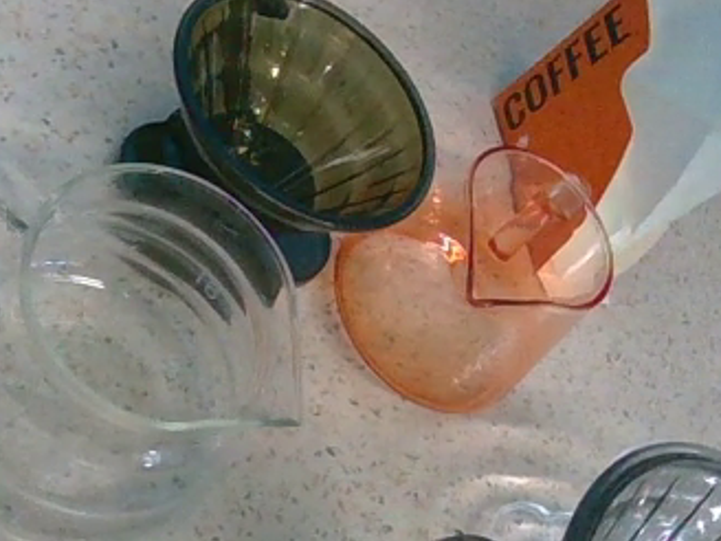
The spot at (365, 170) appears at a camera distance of 13.5 in.
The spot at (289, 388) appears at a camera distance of 13.6 in.
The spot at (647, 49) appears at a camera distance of 16.8 in.
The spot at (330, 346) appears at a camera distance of 14.5 in.
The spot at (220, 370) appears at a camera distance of 13.1 in.
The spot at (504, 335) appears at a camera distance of 16.6 in.
